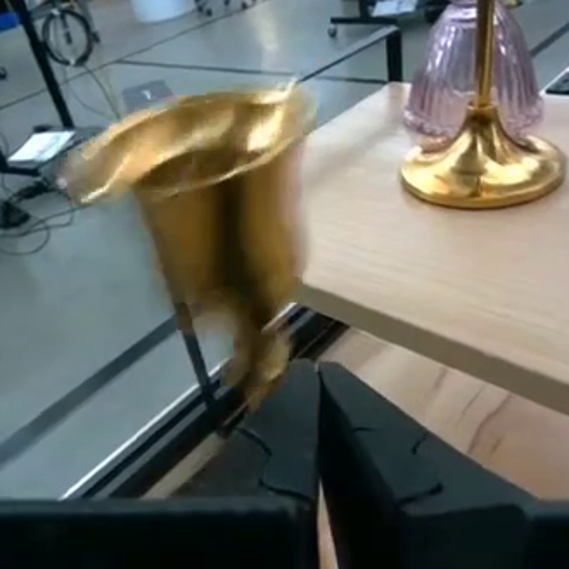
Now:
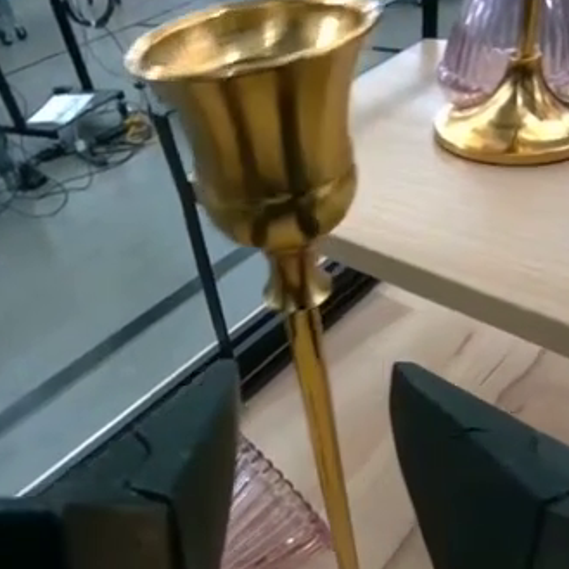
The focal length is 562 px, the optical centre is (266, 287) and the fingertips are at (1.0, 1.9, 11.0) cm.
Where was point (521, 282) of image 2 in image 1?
[485, 328]
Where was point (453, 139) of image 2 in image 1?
[418, 184]
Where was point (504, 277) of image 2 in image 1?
[468, 323]
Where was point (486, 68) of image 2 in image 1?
[449, 111]
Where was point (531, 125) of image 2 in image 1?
[493, 170]
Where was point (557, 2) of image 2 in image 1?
[511, 50]
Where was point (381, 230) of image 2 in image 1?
[349, 278]
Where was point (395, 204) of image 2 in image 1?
[362, 251]
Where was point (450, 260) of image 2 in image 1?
[417, 306]
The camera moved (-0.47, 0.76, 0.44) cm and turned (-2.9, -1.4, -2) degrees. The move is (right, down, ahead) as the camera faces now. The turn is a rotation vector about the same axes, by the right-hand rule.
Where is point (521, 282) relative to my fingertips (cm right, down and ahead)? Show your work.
Match in image 1: (485, 328)
Lens distortion: small
With the camera's turn undone = (485, 328) rotated by (2.9, 1.4, 2) degrees = (499, 308)
Parallax in y = 308 − 282 = 26 px
Pixels from centre = 308 − 287 = 21 px
Depth = (focal length × move down − pixels from centre × move ahead) ÷ parallax = (562 × 0.76 − 21 × 0.44) ÷ 26 = (427.12 − 9.24) ÷ 26 = 417.88 ÷ 26 = 16.1 cm
Right of the camera = (x − centre x) × depth ÷ focal length = (521 − 266) × 16.1 ÷ 562 = 7.3 cm
Down from the camera = (y − centre y) × depth ÷ focal length = (282 − 287) × 16.1 ÷ 562 = -0.1 cm
Offset = (right, down, depth) − fingertips = (7.3, -0.1, 16.1) − (1.0, 1.9, 11.0) = (6.3, -2.0, 5.1) cm
Between the fingers? no
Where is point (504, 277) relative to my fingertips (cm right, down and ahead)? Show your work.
Match in image 1: (468, 323)
Lens distortion: small
With the camera's turn undone = (468, 323) rotated by (2.9, 1.4, 2) degrees = (482, 302)
Parallax in y = 302 − 277 = 25 px
Pixels from centre = 302 − 287 = 15 px
Depth = (focal length × move down − pixels from centre × move ahead) ÷ parallax = (562 × 0.76 − 15 × 0.44) ÷ 25 = (427.12 − 6.6) ÷ 25 = 420.52 ÷ 25 = 16.8 cm
Right of the camera = (x − centre x) × depth ÷ focal length = (504 − 266) × 16.8 ÷ 562 = 7.1 cm
Down from the camera = (y − centre y) × depth ÷ focal length = (277 − 287) × 16.8 ÷ 562 = -0.3 cm
Offset = (right, down, depth) − fingertips = (7.1, -0.3, 16.8) − (1.0, 1.9, 11.0) = (6.1, -2.2, 5.8) cm
Between the fingers? no
